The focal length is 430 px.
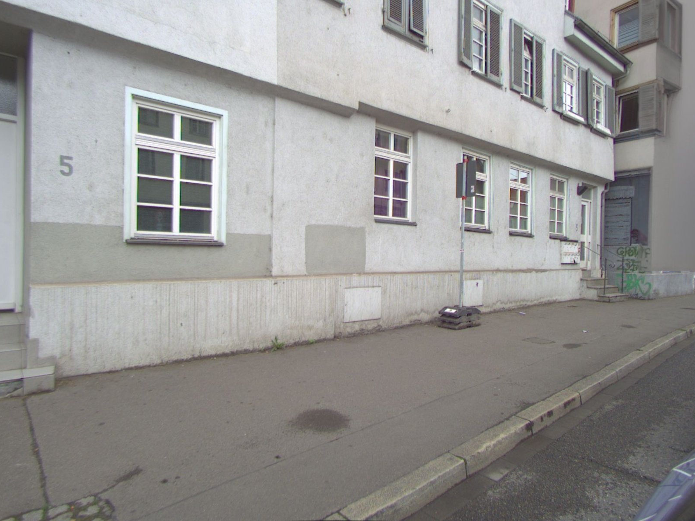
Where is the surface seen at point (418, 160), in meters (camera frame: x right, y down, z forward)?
(1.31, -1.78, 8.01)

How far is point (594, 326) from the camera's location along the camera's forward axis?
810 cm

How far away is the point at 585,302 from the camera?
449 inches

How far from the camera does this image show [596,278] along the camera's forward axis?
1273cm

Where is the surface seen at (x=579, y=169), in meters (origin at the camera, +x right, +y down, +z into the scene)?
(6.58, -2.48, 12.32)

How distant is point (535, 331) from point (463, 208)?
8.62 feet

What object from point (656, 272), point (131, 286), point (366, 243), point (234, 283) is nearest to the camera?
point (131, 286)

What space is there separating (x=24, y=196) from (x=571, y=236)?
41.2 ft

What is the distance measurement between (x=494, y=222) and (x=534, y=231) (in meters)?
1.87

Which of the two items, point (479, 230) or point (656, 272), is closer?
point (479, 230)

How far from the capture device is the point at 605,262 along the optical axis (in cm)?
1371

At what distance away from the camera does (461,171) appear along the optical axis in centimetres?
803

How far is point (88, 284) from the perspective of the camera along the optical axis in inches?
174

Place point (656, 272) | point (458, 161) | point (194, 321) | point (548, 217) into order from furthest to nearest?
point (656, 272)
point (548, 217)
point (458, 161)
point (194, 321)

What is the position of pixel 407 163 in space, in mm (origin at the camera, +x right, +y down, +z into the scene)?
(1126, -1759, 8107)

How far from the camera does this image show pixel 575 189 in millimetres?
12458

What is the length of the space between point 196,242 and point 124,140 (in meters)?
1.36

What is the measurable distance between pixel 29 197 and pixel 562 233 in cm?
1210

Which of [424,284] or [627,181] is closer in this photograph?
[424,284]

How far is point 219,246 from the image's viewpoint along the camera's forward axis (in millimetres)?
5537

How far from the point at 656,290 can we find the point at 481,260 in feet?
25.0

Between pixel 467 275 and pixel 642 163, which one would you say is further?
pixel 642 163

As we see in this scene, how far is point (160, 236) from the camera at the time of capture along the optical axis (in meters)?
5.11
